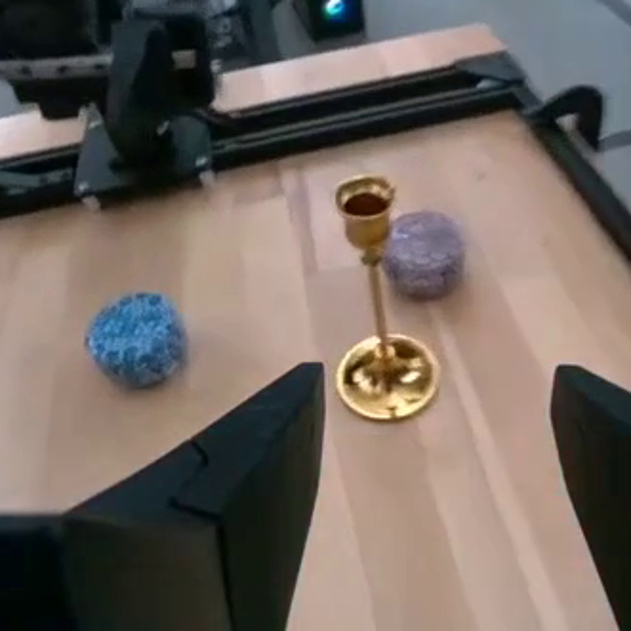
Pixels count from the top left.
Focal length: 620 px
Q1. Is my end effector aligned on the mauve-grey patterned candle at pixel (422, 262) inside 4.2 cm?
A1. no

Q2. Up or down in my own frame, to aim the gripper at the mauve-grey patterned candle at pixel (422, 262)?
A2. down

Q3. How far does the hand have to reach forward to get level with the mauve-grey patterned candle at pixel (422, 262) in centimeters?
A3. 31.7

